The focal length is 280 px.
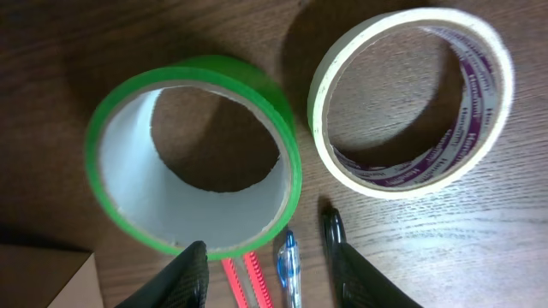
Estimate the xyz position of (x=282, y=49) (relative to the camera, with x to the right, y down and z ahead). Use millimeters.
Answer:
(5, -53, 141)

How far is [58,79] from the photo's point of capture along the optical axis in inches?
5.87

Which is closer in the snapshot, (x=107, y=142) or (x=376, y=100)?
(x=107, y=142)

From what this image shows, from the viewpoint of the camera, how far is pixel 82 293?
0.630 ft

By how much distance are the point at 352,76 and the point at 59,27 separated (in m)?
0.151

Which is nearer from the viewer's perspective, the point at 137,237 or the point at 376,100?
the point at 137,237

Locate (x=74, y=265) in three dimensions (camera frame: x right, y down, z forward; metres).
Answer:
(-0.135, 0.077, 0.187)

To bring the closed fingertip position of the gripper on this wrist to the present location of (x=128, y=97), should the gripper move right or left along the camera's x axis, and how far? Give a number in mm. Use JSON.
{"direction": "left", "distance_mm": 51}

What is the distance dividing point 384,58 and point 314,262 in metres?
0.142

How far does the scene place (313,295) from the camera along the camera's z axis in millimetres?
214

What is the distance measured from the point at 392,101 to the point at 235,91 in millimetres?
94

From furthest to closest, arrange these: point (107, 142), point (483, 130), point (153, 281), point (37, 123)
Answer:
point (37, 123)
point (483, 130)
point (107, 142)
point (153, 281)

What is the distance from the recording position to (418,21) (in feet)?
0.366

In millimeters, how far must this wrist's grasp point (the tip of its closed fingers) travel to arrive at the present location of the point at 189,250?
28

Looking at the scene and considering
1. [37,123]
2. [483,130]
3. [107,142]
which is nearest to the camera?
[107,142]

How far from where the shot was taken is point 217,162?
16.7 centimetres

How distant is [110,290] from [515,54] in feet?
1.002

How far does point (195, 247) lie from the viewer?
85mm

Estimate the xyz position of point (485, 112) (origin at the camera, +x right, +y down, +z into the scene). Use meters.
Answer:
(0.102, -0.020, 0.132)

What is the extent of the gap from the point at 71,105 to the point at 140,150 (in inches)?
2.00

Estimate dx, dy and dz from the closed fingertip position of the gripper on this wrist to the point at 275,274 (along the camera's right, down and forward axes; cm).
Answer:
(0.3, 5.5, 11.1)

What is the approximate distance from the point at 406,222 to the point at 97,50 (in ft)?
0.687

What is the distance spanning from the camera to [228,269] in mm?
198

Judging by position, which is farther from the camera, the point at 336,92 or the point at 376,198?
the point at 376,198

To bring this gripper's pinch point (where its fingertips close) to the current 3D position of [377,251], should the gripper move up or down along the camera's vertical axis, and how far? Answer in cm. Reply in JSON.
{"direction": "down", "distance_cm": 3.4}

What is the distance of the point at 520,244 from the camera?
0.189m

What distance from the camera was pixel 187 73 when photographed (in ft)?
0.315
